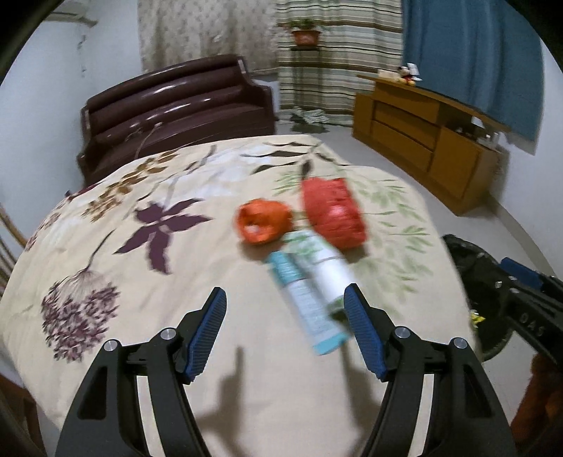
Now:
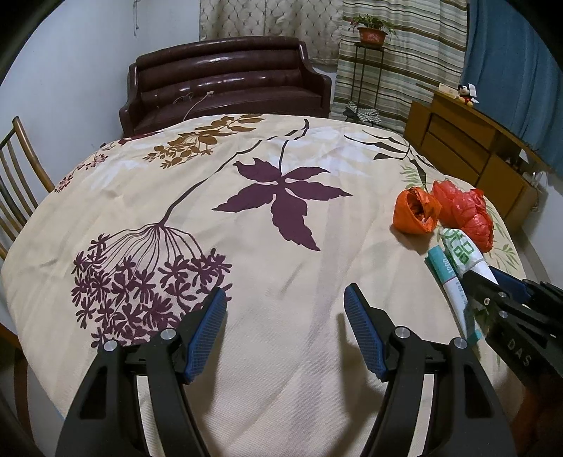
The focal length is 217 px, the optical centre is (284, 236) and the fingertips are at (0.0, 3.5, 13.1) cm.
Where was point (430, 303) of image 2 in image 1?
[258, 310]
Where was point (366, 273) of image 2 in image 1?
[201, 288]
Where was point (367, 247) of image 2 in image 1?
[209, 264]
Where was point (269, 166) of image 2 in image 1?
[156, 208]
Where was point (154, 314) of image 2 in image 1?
[81, 330]
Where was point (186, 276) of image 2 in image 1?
[95, 303]
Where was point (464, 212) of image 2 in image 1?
[316, 209]
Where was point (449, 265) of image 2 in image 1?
[293, 269]
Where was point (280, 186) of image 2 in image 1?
[159, 224]
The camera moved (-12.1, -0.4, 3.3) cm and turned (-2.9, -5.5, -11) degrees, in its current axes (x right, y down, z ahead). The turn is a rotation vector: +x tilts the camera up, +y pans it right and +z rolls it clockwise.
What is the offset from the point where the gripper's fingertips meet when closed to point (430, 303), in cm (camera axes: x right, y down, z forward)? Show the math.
Match in image 1: (258, 310)
Lens distortion: too large to triangulate
Estimated depth ≈ 13.1 cm
Right of the camera ≈ 11.0 cm
Down from the camera ≈ 5.1 cm
Offset = (right, down, depth) − fingertips = (11.0, 5.1, 13.1) − (0.0, 3.5, 13.1) = (11.0, 1.6, 0.0) cm
Between the fingers? no
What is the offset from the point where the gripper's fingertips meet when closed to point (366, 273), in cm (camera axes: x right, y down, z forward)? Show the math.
Match in image 1: (201, 288)
Lens distortion: too large to triangulate
Estimated depth ≈ 14.9 cm
Right of the camera ≈ 6.0 cm
Down from the camera ≈ 2.7 cm
Offset = (right, down, depth) − fingertips = (6.0, 2.7, 14.9) − (0.0, 3.5, 13.1) = (6.0, -0.8, 1.8) cm
Between the fingers? no
